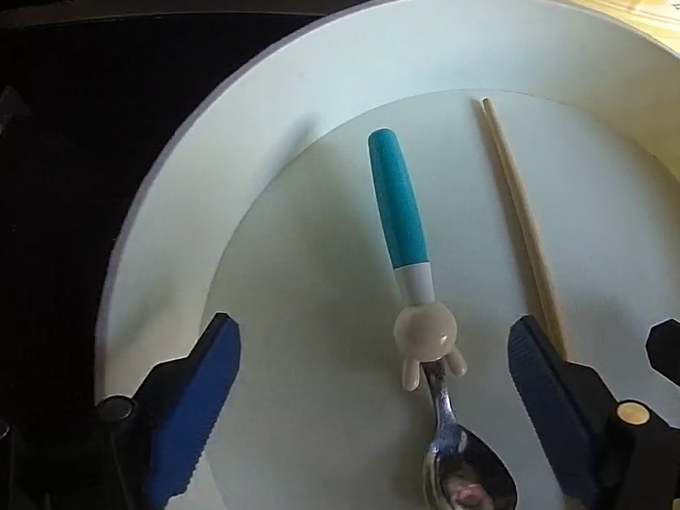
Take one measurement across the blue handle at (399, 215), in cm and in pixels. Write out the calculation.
Actual size ≈ 5.4 cm
Endpoints: (378, 130), (411, 264)
Size in pixels = √((411 - 378)² + (264 - 130)²) = 138 px
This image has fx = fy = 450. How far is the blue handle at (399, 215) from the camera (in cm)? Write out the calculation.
Distance from the camera = focal length × actual size / size in pixels = 450 × 5.4 / 138 = 17.6 cm
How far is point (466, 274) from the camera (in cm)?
17.6
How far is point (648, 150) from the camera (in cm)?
20.9
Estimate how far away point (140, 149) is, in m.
0.219
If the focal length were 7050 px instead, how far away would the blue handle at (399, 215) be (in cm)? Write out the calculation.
Distance from the camera = focal length × actual size / size in pixels = 7050 × 5.4 / 138 = 275.9 cm
